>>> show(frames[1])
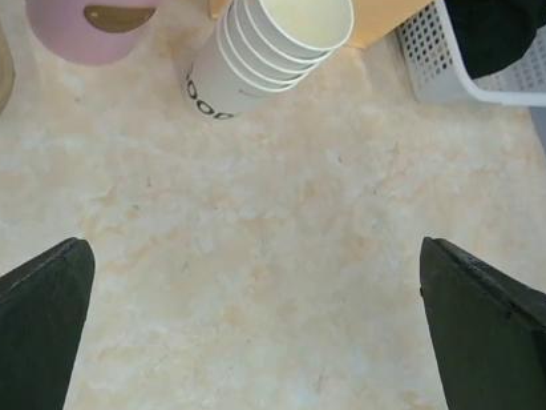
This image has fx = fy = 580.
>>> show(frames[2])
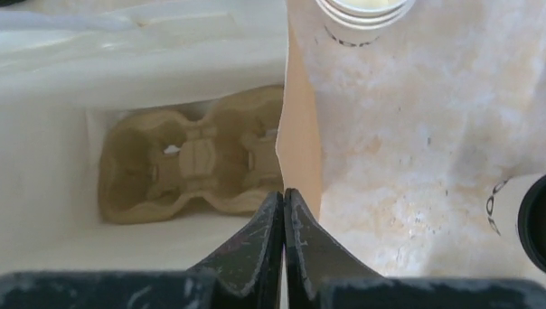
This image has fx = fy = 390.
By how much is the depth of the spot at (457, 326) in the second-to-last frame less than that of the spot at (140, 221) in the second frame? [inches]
9.8 inches.
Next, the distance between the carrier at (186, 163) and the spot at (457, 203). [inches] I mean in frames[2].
10.7 inches.
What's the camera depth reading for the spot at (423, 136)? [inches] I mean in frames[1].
28.3 inches.
